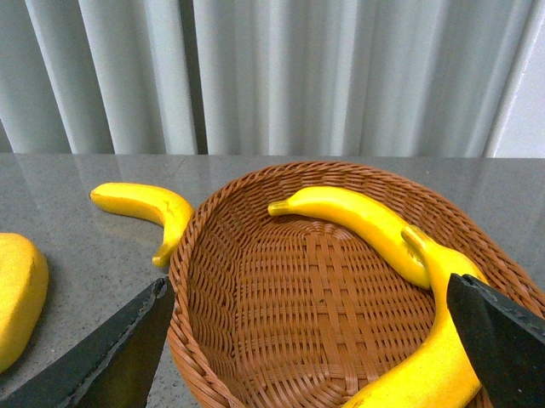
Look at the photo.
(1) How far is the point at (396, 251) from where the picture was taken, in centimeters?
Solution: 31.1 centimeters
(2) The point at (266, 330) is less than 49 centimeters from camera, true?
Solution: yes
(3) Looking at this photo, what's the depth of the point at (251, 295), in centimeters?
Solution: 29.9 centimeters
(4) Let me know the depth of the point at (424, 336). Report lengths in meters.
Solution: 0.264 meters
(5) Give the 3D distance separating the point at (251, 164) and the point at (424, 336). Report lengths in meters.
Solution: 0.408 meters
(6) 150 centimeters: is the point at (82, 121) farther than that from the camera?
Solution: no
